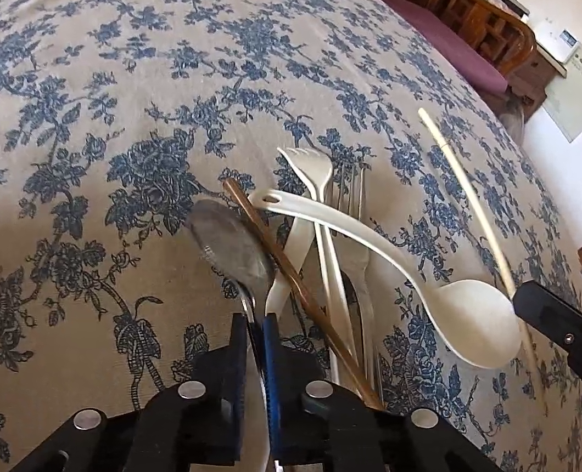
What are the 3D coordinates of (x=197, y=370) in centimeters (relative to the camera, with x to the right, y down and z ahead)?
(-2.6, 3.8, 8.7)

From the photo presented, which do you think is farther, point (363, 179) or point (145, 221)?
point (363, 179)

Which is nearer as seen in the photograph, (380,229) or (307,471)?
(307,471)

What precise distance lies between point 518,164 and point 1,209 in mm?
472

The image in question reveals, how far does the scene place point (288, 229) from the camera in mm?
168

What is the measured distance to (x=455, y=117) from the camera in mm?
321

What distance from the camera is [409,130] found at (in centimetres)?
26.4

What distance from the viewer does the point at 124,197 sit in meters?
0.15

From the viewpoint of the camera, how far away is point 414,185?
0.23 metres

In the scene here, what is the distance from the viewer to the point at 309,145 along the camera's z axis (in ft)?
0.69

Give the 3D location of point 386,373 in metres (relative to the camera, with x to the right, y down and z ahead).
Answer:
(0.047, 0.065, 0.149)

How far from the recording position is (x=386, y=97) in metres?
0.28

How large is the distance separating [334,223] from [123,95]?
153mm

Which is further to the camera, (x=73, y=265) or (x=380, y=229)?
(x=380, y=229)

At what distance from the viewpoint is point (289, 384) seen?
8.2 centimetres

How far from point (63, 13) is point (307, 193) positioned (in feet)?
0.98

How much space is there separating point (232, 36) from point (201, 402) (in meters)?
0.29

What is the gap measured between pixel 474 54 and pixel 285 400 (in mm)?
1216

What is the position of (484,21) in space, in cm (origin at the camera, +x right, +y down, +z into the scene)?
(76.0, -80.5, 93.2)

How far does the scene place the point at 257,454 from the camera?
11.0 cm

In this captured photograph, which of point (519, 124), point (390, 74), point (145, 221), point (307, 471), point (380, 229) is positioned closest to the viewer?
point (307, 471)

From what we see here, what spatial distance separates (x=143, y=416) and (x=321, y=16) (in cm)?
42.8

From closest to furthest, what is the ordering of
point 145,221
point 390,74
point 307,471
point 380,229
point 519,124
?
point 307,471
point 145,221
point 380,229
point 390,74
point 519,124
